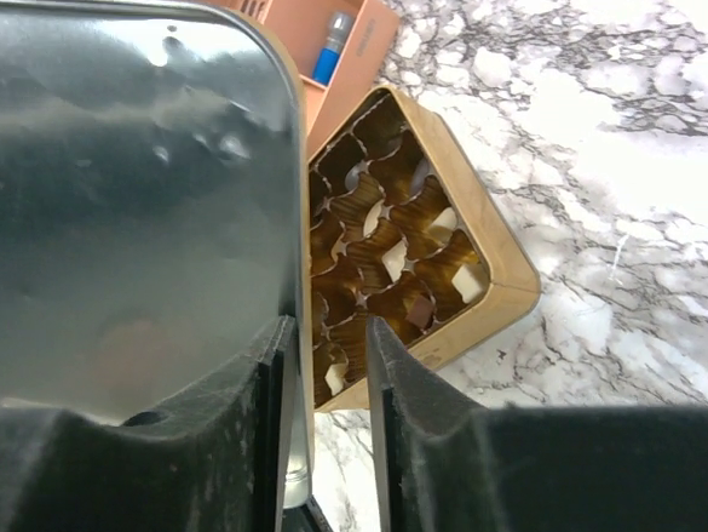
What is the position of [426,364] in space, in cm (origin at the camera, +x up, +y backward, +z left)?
(-6.5, -31.8, -4.8)

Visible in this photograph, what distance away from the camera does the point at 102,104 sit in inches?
4.83

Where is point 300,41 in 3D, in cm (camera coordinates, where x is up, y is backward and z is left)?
(20.5, -43.2, 4.9)

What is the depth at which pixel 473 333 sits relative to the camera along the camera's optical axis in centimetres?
29.5

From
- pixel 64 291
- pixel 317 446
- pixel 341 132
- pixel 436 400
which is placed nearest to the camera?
pixel 436 400

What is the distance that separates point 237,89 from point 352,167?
0.254m

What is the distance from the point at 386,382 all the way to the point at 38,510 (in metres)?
0.065

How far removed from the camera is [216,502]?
6.2cm

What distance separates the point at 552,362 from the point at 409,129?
17.1 centimetres

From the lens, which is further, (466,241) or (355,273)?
(355,273)

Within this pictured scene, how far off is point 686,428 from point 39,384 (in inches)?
7.67

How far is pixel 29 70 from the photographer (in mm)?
118

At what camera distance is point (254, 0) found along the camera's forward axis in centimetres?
59.4

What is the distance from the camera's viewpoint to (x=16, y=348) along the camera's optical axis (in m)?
0.161

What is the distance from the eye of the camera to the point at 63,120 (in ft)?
0.405

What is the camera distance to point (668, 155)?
254mm

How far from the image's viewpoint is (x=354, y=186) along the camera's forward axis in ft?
1.225

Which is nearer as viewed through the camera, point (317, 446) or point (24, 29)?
point (24, 29)

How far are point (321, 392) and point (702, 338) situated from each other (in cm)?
24.1

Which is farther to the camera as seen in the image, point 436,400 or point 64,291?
point 64,291

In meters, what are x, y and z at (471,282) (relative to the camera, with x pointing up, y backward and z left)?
(-0.010, -0.282, -0.070)

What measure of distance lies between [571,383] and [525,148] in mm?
152

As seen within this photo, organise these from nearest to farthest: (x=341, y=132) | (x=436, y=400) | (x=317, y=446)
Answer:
(x=436, y=400)
(x=341, y=132)
(x=317, y=446)
